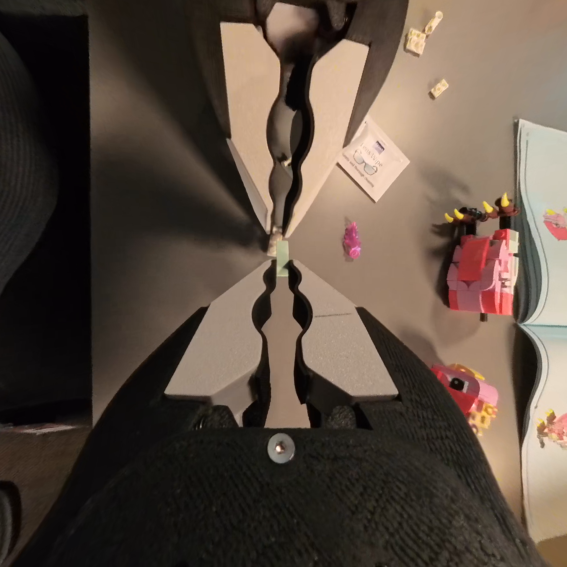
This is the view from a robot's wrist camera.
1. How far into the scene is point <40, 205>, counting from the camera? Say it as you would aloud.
Two hundred three millimetres.
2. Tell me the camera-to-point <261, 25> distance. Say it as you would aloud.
One hundred four millimetres.
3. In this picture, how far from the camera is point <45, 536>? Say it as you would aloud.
Forty-two millimetres.
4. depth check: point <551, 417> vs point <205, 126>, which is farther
Point <551, 417>.
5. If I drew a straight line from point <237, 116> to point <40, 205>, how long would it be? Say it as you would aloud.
Two hundred six millimetres.
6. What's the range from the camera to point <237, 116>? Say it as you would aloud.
One hundred fourteen millimetres.
